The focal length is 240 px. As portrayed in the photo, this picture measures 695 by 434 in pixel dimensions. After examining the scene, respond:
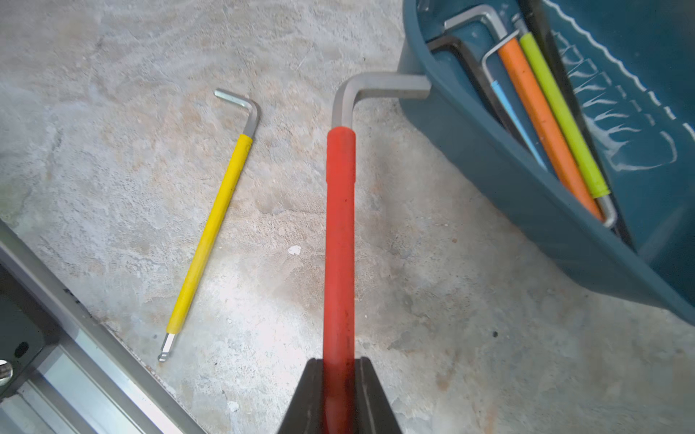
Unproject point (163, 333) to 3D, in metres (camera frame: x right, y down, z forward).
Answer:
(-0.126, 0.071, 0.177)

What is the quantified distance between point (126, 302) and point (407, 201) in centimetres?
21.8

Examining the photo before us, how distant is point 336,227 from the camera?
90 mm

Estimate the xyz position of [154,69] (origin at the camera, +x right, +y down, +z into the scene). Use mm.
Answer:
(-144, -117, 191)

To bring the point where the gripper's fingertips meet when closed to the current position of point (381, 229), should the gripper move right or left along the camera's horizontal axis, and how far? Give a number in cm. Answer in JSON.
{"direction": "right", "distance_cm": 3.2}

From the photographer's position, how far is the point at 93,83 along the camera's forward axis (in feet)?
0.625

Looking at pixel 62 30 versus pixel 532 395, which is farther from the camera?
pixel 62 30

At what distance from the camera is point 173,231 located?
0.182 m

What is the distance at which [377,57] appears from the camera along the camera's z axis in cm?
19.1

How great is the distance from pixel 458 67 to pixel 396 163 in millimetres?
84

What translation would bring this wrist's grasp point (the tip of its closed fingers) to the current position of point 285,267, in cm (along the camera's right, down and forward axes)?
(-3.9, -2.4, 8.4)

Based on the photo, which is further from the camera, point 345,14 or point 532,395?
point 345,14

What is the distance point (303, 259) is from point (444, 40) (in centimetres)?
18.5

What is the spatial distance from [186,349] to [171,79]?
0.192 metres

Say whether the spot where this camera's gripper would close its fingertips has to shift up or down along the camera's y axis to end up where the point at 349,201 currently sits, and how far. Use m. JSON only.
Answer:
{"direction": "up", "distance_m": 0.060}

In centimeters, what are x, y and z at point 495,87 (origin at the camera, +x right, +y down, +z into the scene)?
(11.6, -9.7, 18.0)

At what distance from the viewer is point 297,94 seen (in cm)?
18.9

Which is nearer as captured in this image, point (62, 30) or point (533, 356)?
point (533, 356)

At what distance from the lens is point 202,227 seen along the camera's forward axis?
0.596 feet

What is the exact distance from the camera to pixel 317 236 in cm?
18.1

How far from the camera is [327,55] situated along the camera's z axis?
0.191 metres

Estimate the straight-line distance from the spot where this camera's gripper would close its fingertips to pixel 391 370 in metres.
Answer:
0.097

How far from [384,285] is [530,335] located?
0.110m

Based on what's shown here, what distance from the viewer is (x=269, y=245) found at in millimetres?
181

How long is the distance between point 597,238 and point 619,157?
4.74 inches
